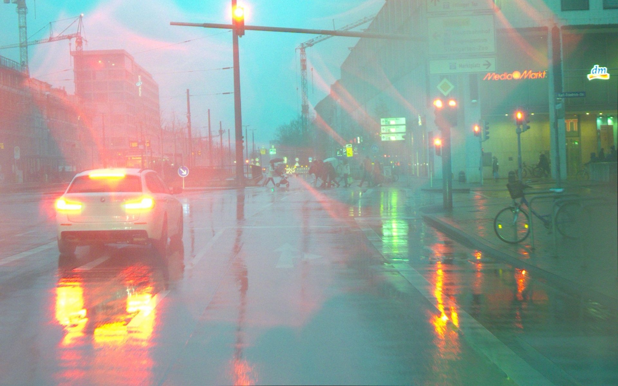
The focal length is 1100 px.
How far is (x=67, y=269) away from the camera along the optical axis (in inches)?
716

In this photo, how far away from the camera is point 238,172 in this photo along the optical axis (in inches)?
2451

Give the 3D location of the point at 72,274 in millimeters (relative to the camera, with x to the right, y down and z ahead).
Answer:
(-3908, 1416, 18361)

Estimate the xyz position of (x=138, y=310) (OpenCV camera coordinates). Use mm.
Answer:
(-2797, 2007, 18284)

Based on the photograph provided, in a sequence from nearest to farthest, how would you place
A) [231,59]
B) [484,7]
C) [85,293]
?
[85,293]
[484,7]
[231,59]

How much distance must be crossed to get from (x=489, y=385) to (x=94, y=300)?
1763 centimetres

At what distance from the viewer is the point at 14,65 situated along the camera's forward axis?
1300 inches

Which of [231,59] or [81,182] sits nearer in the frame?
[81,182]

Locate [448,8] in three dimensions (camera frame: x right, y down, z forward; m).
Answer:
(4.22, -5.34, 32.78)

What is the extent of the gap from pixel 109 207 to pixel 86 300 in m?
1.57

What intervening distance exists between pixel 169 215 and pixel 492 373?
17129mm

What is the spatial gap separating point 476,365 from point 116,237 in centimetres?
1747

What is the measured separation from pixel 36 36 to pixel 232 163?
96.7ft

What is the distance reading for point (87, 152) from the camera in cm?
1831

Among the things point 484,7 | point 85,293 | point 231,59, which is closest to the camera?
point 85,293

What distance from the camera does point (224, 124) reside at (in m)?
62.1

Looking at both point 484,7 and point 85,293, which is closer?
point 85,293

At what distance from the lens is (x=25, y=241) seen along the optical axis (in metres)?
18.1

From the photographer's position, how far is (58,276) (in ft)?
59.9

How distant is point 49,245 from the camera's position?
716 inches

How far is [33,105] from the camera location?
109 feet

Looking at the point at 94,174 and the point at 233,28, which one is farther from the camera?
the point at 233,28

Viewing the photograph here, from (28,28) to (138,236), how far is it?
1667 centimetres
